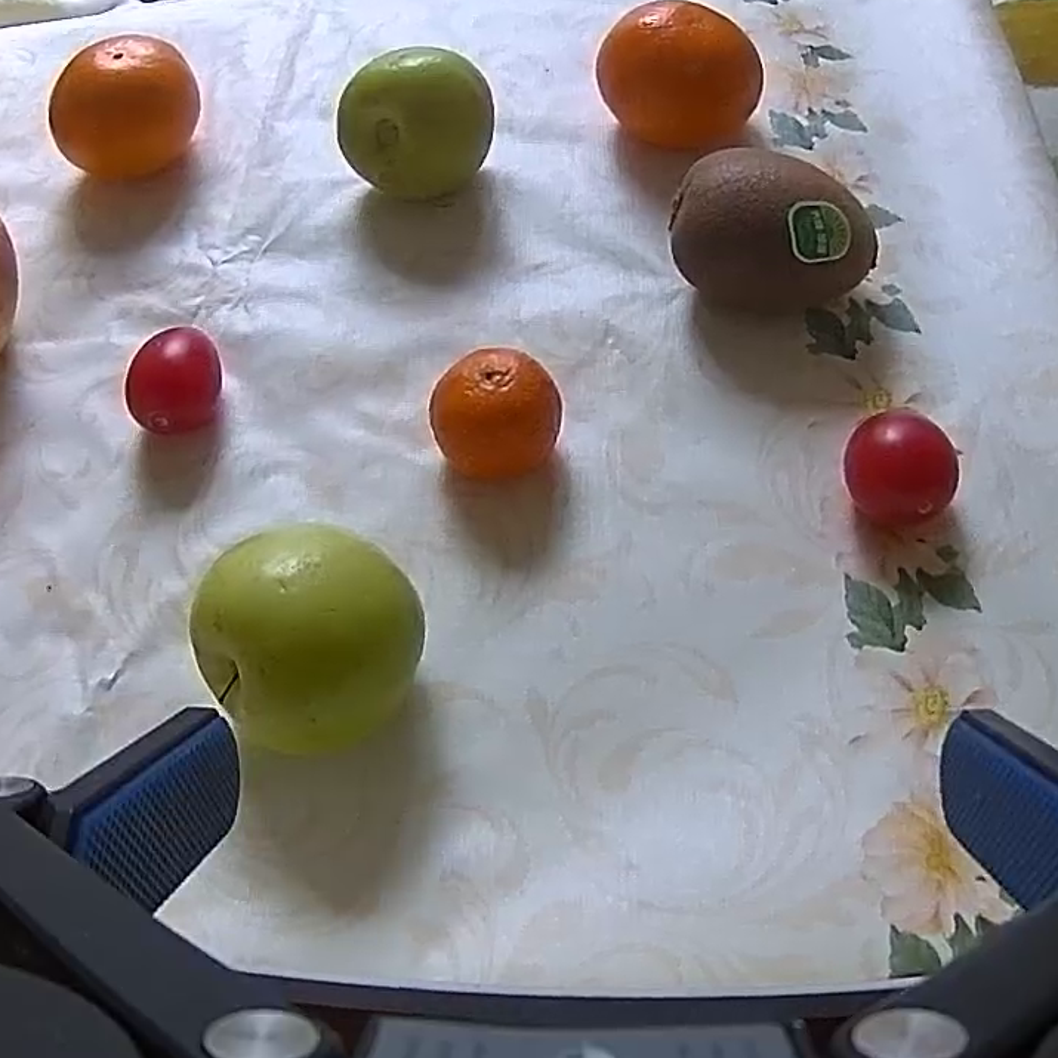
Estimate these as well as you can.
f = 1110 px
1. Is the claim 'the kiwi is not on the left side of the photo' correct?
yes
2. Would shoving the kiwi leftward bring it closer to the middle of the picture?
yes
